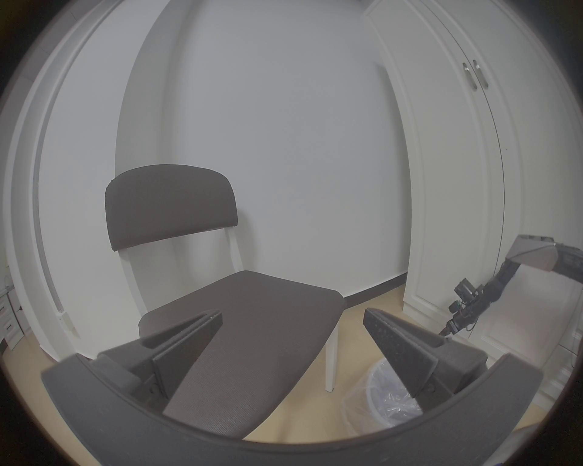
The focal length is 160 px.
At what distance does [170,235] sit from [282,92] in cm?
74.9

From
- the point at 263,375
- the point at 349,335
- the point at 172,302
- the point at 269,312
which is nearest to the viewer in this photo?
the point at 263,375

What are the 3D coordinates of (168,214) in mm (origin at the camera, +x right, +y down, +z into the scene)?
(-320, -52, 345)

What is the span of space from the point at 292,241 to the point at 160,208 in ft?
1.72

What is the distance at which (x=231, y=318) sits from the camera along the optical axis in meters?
0.28

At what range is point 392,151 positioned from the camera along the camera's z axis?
76.8 centimetres

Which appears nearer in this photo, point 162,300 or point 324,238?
point 162,300

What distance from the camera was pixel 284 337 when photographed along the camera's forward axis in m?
0.23

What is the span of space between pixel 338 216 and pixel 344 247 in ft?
0.54

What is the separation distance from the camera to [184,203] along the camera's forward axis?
15.02 inches

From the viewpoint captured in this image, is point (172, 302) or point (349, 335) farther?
point (349, 335)

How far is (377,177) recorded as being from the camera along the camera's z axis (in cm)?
77.0

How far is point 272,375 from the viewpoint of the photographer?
6.37 inches

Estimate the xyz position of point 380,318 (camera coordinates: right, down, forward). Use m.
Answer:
(0.049, 0.046, 0.072)

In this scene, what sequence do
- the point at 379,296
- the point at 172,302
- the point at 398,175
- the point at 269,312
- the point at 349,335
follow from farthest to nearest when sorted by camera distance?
the point at 379,296 → the point at 398,175 → the point at 349,335 → the point at 172,302 → the point at 269,312

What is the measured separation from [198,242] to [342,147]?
0.79 meters

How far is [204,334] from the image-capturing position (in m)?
0.07

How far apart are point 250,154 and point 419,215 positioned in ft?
2.54

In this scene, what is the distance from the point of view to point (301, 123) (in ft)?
2.05

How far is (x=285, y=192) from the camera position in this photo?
0.67m

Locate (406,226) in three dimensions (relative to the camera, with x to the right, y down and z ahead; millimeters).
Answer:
(747, -53, 889)

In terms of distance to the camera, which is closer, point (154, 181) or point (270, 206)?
point (154, 181)

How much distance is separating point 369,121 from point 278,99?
505 mm
